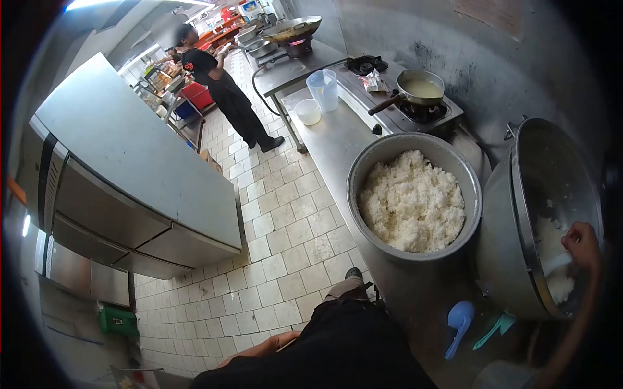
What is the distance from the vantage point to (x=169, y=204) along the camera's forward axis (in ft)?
3.049

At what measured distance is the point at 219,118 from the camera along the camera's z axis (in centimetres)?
279.1

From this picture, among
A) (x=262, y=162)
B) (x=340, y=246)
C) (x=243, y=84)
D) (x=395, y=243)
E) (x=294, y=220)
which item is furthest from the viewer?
(x=243, y=84)

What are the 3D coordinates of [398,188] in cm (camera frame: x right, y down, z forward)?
(23.7, -1.6, 52.4)

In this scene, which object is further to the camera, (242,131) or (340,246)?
(242,131)

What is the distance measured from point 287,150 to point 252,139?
0.437 metres

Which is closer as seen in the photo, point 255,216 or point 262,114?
point 255,216

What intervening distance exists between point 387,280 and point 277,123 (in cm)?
228.4

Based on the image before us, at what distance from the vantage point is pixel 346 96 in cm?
86.6

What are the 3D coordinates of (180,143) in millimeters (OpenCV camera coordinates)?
(-923, -359, 1133)

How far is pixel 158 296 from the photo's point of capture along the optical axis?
1582 millimetres

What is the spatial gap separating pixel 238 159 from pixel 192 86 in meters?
1.541

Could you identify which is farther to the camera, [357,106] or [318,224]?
[318,224]

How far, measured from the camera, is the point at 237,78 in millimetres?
3643

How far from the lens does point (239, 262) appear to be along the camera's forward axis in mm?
1621

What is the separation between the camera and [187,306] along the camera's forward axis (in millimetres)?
1462

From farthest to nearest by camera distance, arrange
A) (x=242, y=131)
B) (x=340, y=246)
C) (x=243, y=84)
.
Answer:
(x=243, y=84) > (x=242, y=131) > (x=340, y=246)

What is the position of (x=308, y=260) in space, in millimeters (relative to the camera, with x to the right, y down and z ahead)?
(-40, 502, 1473)

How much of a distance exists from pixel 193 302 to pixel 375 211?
1.958m

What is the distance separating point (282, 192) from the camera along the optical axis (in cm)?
183.8

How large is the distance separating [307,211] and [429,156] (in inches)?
48.72

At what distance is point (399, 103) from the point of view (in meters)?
0.680

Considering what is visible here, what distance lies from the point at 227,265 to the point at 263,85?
5.197 ft
